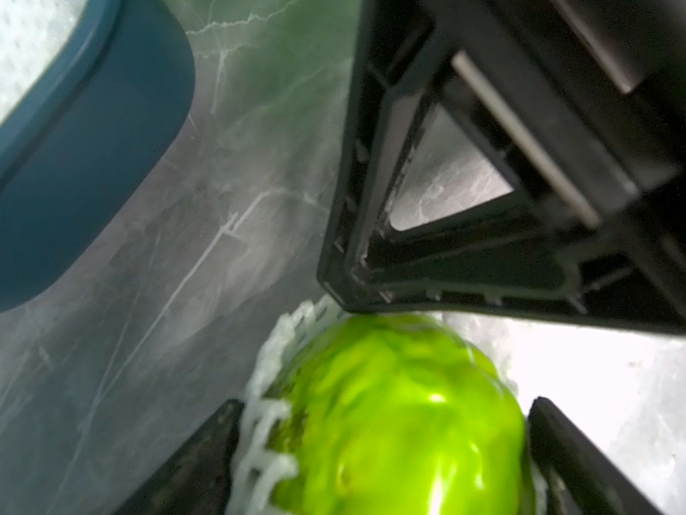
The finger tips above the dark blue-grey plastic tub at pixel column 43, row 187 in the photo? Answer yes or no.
No
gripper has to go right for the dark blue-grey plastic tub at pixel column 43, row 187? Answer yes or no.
No
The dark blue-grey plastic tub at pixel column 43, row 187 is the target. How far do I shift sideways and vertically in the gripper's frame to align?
11.0 cm to the left, then 4.5 cm up
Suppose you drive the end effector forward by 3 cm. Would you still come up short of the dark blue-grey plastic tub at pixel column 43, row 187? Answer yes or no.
Yes
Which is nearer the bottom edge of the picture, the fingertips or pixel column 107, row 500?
Pixel column 107, row 500
